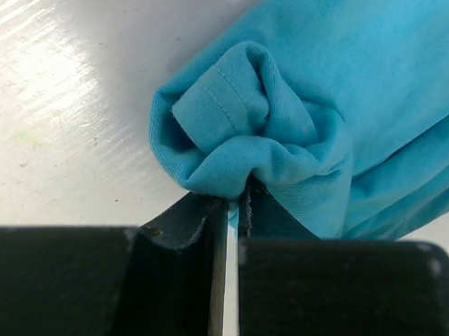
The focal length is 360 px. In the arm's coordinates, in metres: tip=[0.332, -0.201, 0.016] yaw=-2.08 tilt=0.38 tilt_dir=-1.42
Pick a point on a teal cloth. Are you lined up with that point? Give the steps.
Teal cloth: pixel (375, 91)
Where the gripper would land: (235, 162)
Offset right in the image ≈ 0.059 m
Offset up in the image ≈ 0.028 m
Image right, in the arm's axes = (cos(yaw), sin(yaw)) = (cos(-2.08), sin(-2.08)) = (-0.487, -0.873)
Image up, in the arm's axes = (-sin(yaw), cos(yaw)) = (0.873, -0.487)
Move = offset right · image right + offset up · image up = 0.059 · (-0.487, -0.873) + 0.028 · (0.873, -0.487) = (-0.004, -0.065) m
Target = tip + move = (0.332, -0.201) + (-0.004, -0.065) = (0.328, -0.266) m
Distance to move = √((-0.004)² + (-0.065)²) = 0.065 m
Lined up (within 0.02 m)? 0.065 ≥ 0.02, so no
